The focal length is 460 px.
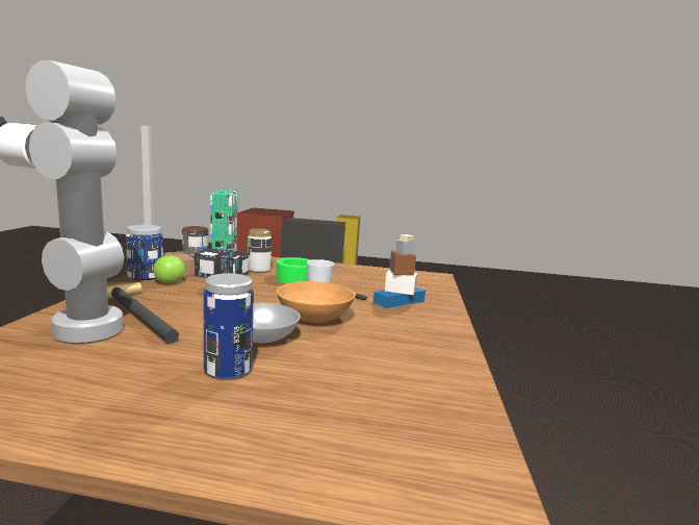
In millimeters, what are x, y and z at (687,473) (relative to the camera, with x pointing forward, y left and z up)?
(1991, -1368, -859)

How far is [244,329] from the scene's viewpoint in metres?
0.68

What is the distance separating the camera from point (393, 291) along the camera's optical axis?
3.650 feet

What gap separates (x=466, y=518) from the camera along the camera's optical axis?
466 millimetres

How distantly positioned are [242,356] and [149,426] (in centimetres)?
16.9

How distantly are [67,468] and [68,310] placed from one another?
38.5 centimetres

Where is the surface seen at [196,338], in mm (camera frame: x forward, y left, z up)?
(830, 282, -139)

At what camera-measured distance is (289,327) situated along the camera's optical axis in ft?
2.68

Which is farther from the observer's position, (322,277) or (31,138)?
(322,277)

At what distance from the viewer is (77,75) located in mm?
689

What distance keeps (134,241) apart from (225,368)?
0.60 metres

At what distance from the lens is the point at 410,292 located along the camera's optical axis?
110.3cm

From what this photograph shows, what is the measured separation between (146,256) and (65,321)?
0.38 m

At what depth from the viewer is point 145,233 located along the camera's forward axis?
1.12m

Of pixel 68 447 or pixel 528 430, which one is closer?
pixel 68 447

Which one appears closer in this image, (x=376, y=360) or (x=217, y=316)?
(x=217, y=316)

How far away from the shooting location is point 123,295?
3.126 feet

